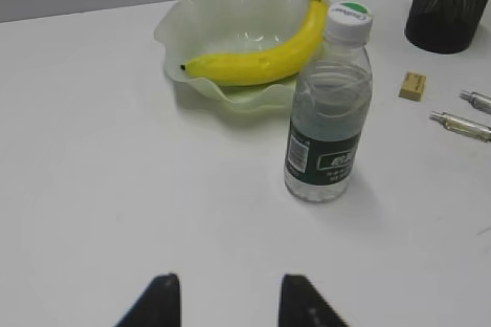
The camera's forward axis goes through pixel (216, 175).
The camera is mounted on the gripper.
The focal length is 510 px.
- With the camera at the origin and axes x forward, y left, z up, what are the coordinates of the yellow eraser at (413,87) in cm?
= (54.7, -20.7, 9.2)
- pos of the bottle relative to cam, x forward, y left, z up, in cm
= (37.0, -8.4, 6.4)
